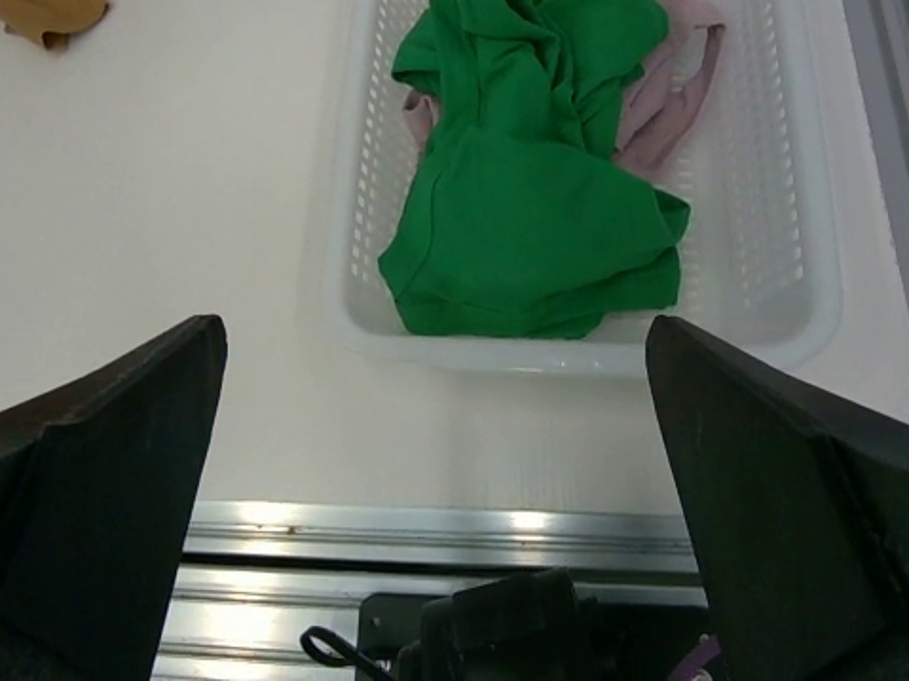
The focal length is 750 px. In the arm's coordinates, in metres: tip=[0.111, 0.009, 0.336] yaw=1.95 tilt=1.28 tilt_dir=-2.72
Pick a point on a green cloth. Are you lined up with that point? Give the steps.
Green cloth: pixel (530, 236)
Going straight down, the gripper lands at: (525, 478)
Offset right in the image: about 0.013 m
Offset up in the image: about 0.120 m
Image right, in the arm's axes = (cos(yaw), sin(yaw)) = (cos(1.95), sin(1.95)) = (-0.370, 0.929)
Image up, in the arm's axes = (-sin(yaw), cos(yaw)) = (-0.929, -0.370)
Move = offset right * image right + offset up * image up = 0.013 * (-0.370, 0.929) + 0.120 * (-0.929, -0.370) = (-0.116, -0.032) m
Target = tip + move = (0.111, 0.009) + (-0.116, -0.032) = (-0.005, -0.023) m
Length of the move = sqrt((-0.116)^2 + (-0.032)^2) = 0.120 m
Lined up (within 0.02 m)? 0.120 >= 0.02, so no
